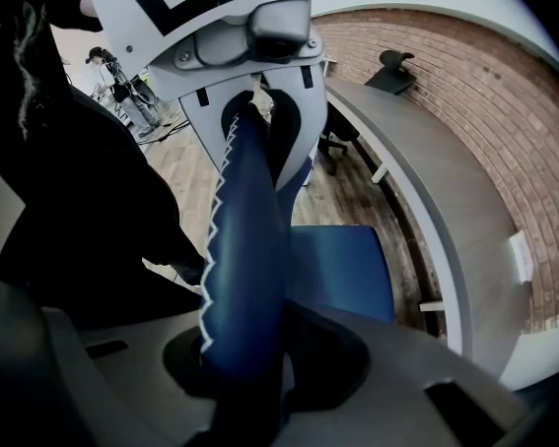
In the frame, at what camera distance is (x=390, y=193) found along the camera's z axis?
110.3 centimetres

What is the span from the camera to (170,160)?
126.2 centimetres

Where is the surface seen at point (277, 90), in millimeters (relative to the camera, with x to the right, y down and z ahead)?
(0, -81, 73)

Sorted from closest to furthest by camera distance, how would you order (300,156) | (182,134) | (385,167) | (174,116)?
(300,156) < (385,167) < (182,134) < (174,116)

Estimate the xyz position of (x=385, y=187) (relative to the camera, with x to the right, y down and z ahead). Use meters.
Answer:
(0.932, -0.314, 1.149)

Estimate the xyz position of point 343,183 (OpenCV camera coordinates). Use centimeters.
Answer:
(54.5, -33.8, 120.2)

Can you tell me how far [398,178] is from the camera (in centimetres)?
28.9

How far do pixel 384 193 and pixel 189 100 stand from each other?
1492 millimetres

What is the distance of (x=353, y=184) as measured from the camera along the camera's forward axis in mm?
1205

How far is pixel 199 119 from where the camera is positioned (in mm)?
75

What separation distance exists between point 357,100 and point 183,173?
1385 mm

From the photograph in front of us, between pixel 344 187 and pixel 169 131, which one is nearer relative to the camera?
pixel 344 187

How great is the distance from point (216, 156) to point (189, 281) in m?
0.84

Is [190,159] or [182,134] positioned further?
[182,134]

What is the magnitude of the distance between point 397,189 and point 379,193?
17.2 centimetres

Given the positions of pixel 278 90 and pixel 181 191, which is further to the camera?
pixel 181 191

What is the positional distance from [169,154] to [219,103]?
73.21 inches

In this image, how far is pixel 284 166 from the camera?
0.12 m

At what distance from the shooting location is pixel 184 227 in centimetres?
93.4

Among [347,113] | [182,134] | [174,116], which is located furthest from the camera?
[174,116]

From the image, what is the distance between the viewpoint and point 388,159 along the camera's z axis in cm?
30.0

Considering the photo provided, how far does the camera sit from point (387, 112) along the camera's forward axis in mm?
371

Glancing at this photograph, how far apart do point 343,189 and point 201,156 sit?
136.3 cm
